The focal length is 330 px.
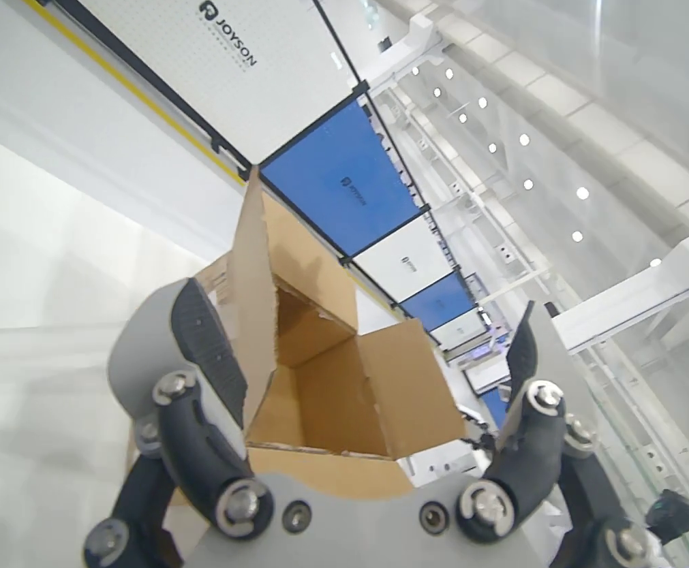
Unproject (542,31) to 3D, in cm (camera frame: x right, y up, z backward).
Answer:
(295.2, 381.1, -451.0)

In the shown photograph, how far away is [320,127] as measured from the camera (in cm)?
244.9

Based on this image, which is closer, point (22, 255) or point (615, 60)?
point (22, 255)

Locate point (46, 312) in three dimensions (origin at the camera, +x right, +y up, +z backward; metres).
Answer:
(-0.310, -0.030, -0.342)

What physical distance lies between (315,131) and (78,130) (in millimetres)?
1488

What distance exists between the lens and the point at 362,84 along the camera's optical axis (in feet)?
7.455

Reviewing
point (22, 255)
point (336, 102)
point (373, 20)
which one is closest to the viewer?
point (22, 255)

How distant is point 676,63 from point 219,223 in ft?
16.457

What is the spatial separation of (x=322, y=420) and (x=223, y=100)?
7.444 feet

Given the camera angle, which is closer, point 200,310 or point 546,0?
point 200,310

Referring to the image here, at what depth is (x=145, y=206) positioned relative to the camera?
1.546 m

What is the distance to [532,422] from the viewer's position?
0.073m

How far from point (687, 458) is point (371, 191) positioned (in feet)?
21.826

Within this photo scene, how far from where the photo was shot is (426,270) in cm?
412.1

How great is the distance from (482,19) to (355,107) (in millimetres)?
5224

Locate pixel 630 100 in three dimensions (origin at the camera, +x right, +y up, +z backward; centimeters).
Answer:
(374.5, 243.8, -383.8)

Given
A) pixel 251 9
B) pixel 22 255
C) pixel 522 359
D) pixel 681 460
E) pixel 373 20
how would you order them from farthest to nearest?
pixel 373 20 > pixel 681 460 > pixel 251 9 > pixel 22 255 > pixel 522 359

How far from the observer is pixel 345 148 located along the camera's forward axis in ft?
8.637

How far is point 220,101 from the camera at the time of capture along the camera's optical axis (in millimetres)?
2154

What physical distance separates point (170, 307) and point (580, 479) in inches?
4.49

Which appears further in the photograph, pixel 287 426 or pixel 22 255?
pixel 287 426

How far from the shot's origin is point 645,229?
4280 millimetres

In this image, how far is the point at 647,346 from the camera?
5.387 meters
